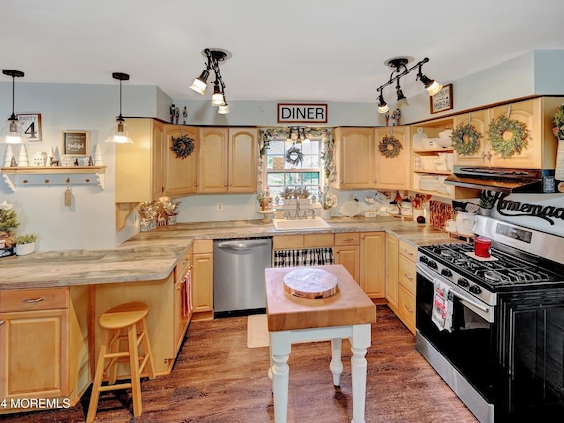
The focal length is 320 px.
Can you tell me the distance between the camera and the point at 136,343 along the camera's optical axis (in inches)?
88.6

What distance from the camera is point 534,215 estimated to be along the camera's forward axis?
7.76 feet

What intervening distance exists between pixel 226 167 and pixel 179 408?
8.17 ft

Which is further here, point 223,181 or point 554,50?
point 223,181

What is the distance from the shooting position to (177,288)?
2746 mm

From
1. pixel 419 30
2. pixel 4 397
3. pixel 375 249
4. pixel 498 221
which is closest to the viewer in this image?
pixel 419 30

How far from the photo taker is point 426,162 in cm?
338

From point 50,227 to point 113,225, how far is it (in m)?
0.51

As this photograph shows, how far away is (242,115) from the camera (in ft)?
12.4

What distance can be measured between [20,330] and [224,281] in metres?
1.74

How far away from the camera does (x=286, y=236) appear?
357cm

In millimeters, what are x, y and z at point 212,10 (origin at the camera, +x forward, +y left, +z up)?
(1619, 346, 1012)

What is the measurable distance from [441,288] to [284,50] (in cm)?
205

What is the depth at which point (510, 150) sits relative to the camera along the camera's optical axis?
2291 mm

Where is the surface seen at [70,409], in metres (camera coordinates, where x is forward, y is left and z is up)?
(2.25, 1.47, -1.37)

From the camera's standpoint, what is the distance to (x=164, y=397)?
2.35m

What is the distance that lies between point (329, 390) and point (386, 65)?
2.50 m

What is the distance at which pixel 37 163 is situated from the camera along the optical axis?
2819 millimetres

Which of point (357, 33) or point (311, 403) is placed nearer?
point (357, 33)

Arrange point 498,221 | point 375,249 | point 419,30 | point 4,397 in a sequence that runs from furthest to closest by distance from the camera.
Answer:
point 375,249
point 498,221
point 4,397
point 419,30

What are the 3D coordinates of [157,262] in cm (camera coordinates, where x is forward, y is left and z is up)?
(256, 99, -41)

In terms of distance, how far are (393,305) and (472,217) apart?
4.18 ft
